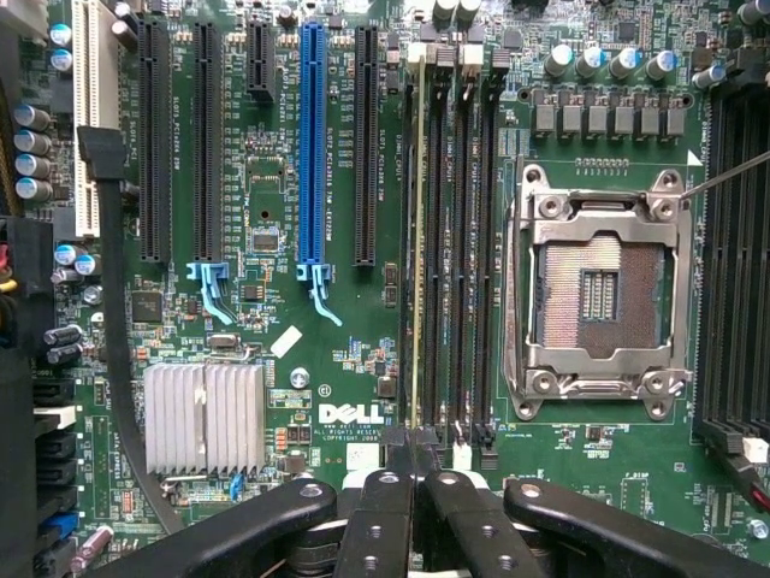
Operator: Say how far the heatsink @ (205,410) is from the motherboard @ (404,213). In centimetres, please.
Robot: 11.0 cm
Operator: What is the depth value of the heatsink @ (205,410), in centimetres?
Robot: 18.4 cm
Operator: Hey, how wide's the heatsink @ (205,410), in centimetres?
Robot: 4.5 cm
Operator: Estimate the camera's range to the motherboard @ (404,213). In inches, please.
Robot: 7.4 in
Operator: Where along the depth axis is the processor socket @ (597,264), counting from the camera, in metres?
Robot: 0.190 m
